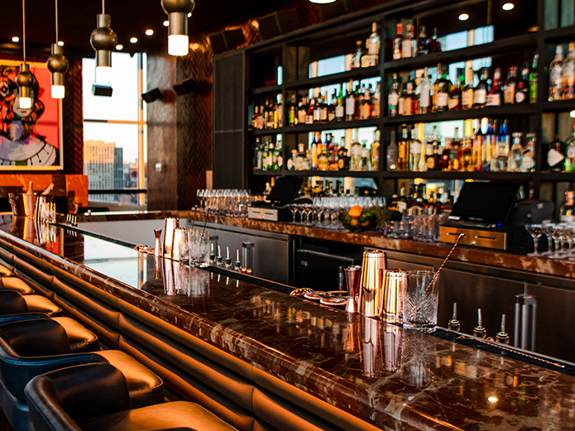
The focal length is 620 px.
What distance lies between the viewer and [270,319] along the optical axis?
2023 mm

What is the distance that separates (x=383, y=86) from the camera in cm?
538

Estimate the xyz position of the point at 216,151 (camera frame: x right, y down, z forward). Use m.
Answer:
(-0.91, -0.81, 7.81)

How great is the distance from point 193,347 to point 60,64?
3573 mm

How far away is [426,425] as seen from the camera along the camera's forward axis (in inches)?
46.6

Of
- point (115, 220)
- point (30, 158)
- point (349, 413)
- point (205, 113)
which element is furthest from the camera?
point (30, 158)

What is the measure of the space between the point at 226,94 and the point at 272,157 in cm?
115

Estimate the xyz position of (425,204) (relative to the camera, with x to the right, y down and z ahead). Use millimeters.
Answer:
(1162, -90, 5208)

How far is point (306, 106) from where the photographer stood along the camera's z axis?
20.8 ft

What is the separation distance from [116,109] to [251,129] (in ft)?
21.1

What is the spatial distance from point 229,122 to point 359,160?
225 cm

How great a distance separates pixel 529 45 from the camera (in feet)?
14.4

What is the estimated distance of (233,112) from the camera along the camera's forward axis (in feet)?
24.3

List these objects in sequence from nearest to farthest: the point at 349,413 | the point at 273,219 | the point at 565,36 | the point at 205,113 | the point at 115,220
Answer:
1. the point at 349,413
2. the point at 565,36
3. the point at 273,219
4. the point at 115,220
5. the point at 205,113

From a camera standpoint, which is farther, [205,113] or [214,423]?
[205,113]

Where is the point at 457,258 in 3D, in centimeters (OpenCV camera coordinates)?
(108, 27, 395)

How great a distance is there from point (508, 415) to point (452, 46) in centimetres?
456

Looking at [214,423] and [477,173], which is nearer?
[214,423]

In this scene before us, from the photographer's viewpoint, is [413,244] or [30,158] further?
[30,158]

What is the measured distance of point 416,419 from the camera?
1.21 metres

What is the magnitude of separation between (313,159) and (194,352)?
13.6ft

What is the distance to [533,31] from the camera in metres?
4.34

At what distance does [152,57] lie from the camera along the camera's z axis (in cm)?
1114
